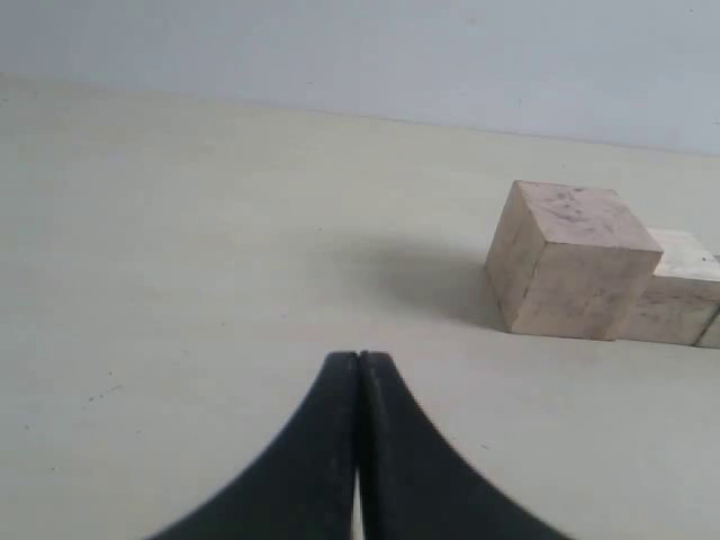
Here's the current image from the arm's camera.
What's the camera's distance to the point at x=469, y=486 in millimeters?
71 millimeters.

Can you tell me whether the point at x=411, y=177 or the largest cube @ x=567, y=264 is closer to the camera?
The largest cube @ x=567, y=264.

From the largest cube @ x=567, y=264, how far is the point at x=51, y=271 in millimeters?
344 millimeters.

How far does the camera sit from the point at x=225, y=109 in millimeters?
634 millimeters.

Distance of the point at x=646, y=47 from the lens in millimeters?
599 millimeters.

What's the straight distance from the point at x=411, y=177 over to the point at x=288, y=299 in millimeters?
217 millimeters.

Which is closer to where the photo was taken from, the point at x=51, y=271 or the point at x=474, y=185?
The point at x=51, y=271.

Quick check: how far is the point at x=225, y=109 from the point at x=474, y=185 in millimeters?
296 millimeters.

